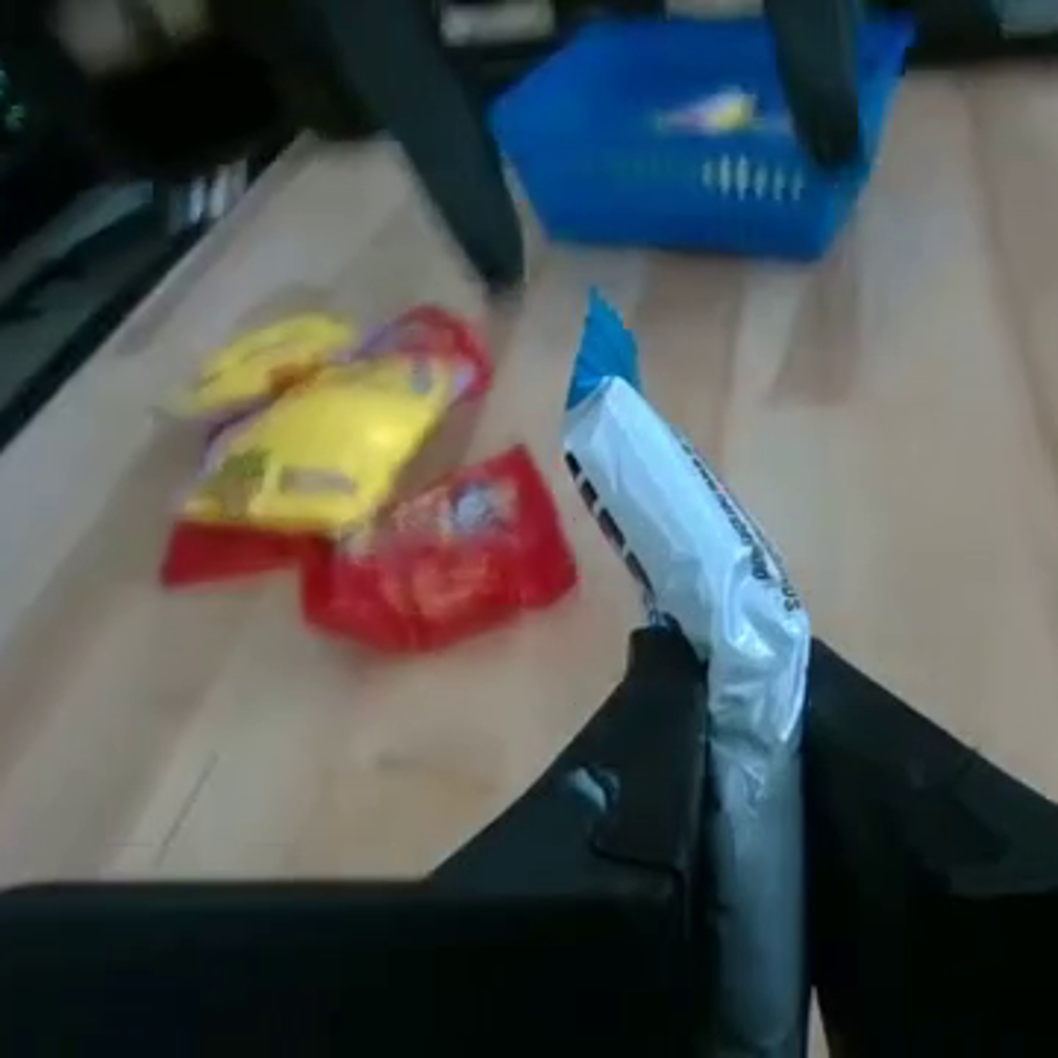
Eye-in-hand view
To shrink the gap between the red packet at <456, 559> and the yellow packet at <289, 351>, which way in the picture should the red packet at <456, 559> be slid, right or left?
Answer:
Left.
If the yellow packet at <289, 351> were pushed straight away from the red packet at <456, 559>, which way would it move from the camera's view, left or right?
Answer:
Left.
